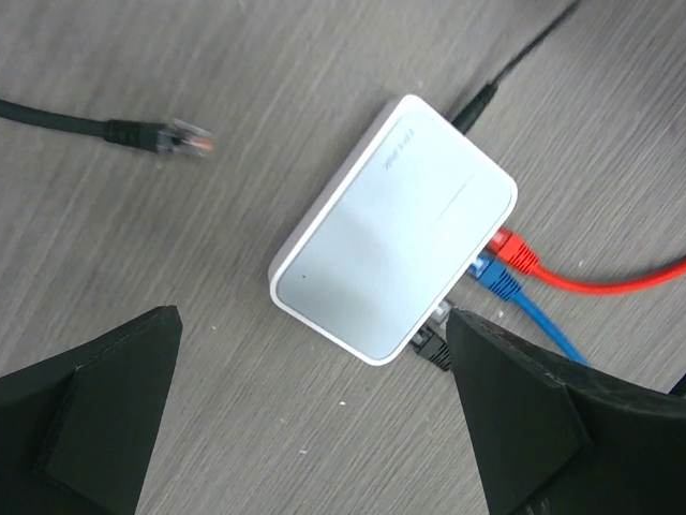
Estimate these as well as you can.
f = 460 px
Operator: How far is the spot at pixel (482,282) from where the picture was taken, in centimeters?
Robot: Maybe 22.2 centimeters.
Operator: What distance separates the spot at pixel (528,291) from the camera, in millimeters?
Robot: Close to 247 millimeters.
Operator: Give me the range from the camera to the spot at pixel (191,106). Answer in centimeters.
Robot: Looks like 19.0 centimeters.
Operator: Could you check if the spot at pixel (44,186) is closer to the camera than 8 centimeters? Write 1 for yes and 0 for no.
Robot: 0
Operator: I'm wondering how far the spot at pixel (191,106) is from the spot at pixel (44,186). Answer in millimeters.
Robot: 70 millimeters
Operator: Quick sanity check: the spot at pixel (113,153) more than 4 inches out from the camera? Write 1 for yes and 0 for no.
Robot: 1
